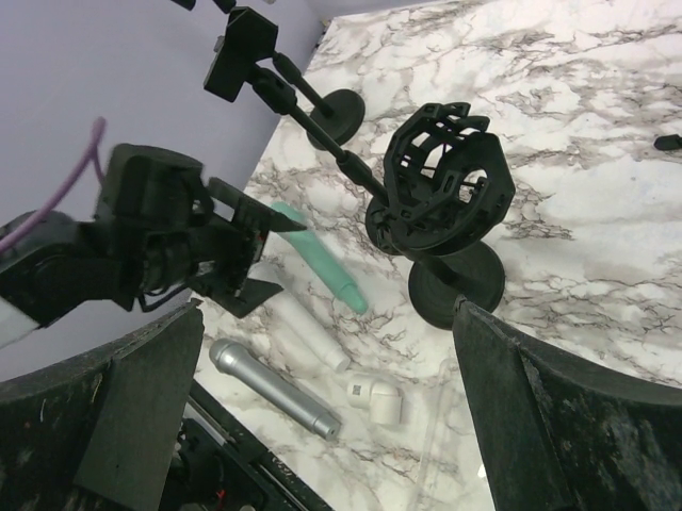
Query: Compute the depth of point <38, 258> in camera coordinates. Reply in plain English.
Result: The camera is 28.4cm from point <38, 258>.
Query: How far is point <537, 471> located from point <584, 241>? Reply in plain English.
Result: 39.6cm or so.
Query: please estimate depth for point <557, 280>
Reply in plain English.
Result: About 42.2cm.
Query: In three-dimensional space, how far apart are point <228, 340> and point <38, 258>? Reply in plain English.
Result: It's about 35.3cm.
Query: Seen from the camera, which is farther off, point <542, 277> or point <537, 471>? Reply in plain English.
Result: Point <542, 277> lies farther out.
